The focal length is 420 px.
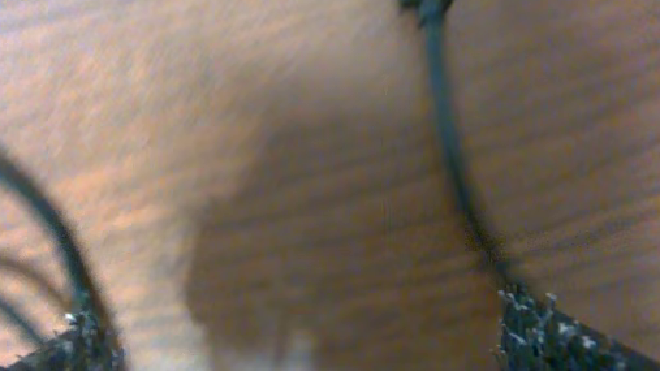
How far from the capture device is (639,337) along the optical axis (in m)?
0.11

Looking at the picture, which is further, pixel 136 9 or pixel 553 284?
pixel 136 9

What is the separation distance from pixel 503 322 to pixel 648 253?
3.9 centimetres

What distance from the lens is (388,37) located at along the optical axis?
0.417 feet

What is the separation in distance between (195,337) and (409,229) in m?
0.07

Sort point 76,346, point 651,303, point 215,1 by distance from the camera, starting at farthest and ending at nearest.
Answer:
point 215,1 → point 651,303 → point 76,346

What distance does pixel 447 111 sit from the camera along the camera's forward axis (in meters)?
0.12

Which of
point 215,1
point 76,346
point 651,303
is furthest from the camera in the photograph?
point 215,1

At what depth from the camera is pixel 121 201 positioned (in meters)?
0.13

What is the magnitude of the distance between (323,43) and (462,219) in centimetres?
6.6

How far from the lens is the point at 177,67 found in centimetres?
13.4

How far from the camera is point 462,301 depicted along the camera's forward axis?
113 mm

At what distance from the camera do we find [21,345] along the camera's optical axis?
12.6 centimetres

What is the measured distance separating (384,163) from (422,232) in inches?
0.86

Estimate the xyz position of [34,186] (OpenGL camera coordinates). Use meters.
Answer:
(-0.100, 0.000, -0.134)

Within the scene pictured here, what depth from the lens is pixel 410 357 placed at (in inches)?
4.43

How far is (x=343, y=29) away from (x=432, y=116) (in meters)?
0.04

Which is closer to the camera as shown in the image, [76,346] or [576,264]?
[76,346]

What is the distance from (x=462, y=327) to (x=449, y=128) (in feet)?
0.18

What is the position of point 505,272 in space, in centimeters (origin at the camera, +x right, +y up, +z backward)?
(4.5, -2.3, -11.3)

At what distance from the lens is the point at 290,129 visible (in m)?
0.13

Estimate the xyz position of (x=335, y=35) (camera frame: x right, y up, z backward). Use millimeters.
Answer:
(1, 45, -129)

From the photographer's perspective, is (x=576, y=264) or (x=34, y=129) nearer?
(x=576, y=264)
